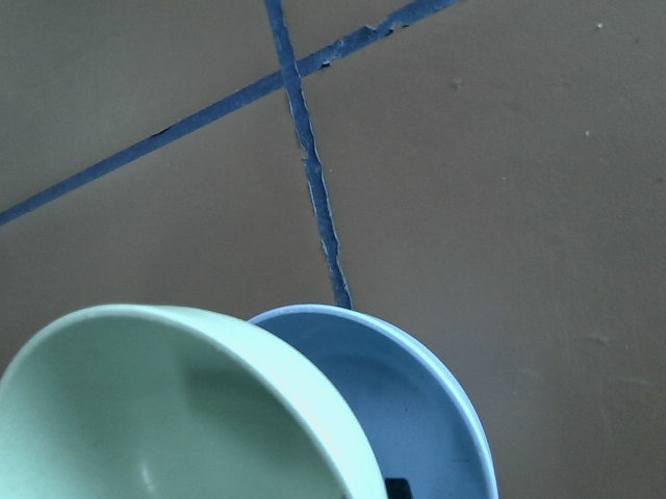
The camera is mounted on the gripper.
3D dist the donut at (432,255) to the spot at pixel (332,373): Donut not found.
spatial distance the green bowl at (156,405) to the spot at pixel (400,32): 20 cm.
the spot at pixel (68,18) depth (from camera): 34 cm.
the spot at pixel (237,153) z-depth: 27 cm.
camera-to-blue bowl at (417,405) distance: 22 cm.
